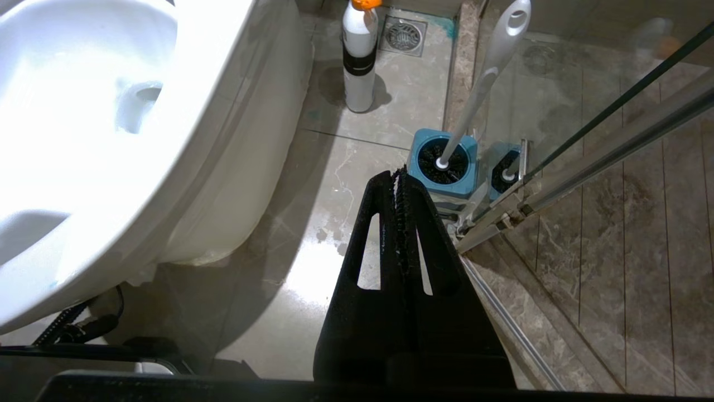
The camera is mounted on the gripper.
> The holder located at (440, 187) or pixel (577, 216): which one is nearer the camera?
the holder located at (440, 187)
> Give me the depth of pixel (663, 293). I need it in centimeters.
65.0 centimeters
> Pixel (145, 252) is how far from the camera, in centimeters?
32.8 centimeters
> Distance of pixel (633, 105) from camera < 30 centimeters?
yep
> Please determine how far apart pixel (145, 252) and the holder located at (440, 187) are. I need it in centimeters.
39.2 centimeters
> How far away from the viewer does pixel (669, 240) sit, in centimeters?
68.6 centimeters
